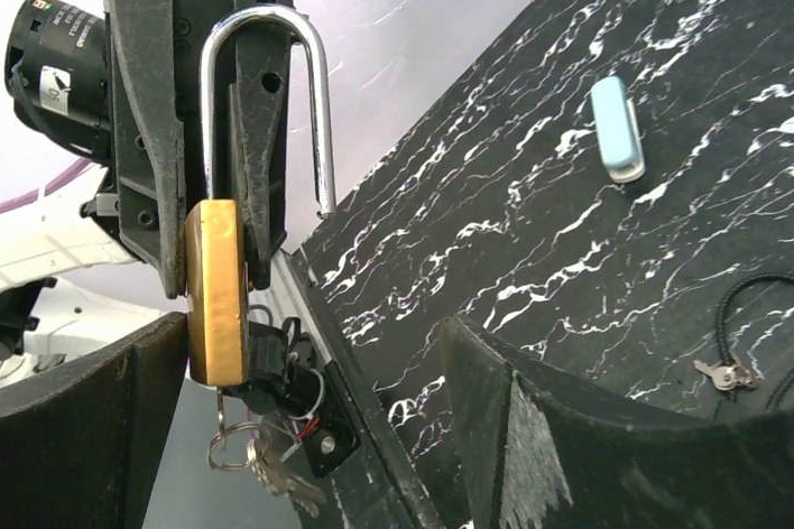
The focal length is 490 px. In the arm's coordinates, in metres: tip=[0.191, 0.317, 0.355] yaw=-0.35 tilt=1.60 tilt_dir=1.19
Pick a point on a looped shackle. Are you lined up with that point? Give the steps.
Looped shackle: pixel (276, 14)
Going straight down, the gripper lands at: (312, 322)
Offset right in the picture ≈ 0.023 m (as if seen from straight overhead; perspective puts the point's pixel left of the landing spot)
Offset up in the picture ≈ 0.102 m
Picture right, in the arm's axes = (cos(yaw), sin(yaw)) = (cos(-0.35), sin(-0.35)) = (0.939, -0.343)
Picture up, in the arm's axes = (-sin(yaw), cos(yaw)) = (0.343, 0.939)
Move = offset right * picture right + offset up * picture up = 0.023 * (0.939, -0.343) + 0.102 * (0.343, 0.939) = (0.057, 0.088) m
Goal = tip + move = (0.191, 0.317) + (0.057, 0.088) = (0.248, 0.405) m
Distance to move = sqrt(0.057^2 + 0.088^2) = 0.105 m
Lined up (within 0.02 m)? 0.105 >= 0.02, so no
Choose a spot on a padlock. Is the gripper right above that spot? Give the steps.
Padlock: pixel (217, 276)
Going straight down, the gripper lands at: (312, 322)
Offset right in the picture ≈ 0.005 m (as if seen from straight overhead; perspective puts the point's pixel left of the landing spot)
Offset up in the picture ≈ -0.011 m (as if seen from straight overhead; perspective puts the point's pixel above the landing spot)
Picture right, in the arm's axes = (cos(yaw), sin(yaw)) = (cos(-0.35), sin(-0.35)) = (0.939, -0.343)
Picture up, in the arm's axes = (-sin(yaw), cos(yaw)) = (0.343, 0.939)
Move = offset right * picture right + offset up * picture up = 0.005 * (0.939, -0.343) + (-0.011) * (0.343, 0.939) = (0.001, -0.012) m
Goal = tip + move = (0.191, 0.317) + (0.001, -0.012) = (0.192, 0.305) m
Distance to move = sqrt(0.001^2 + (-0.012)^2) = 0.012 m
Lined up (within 0.02 m)? 0.012 < 0.02, so yes
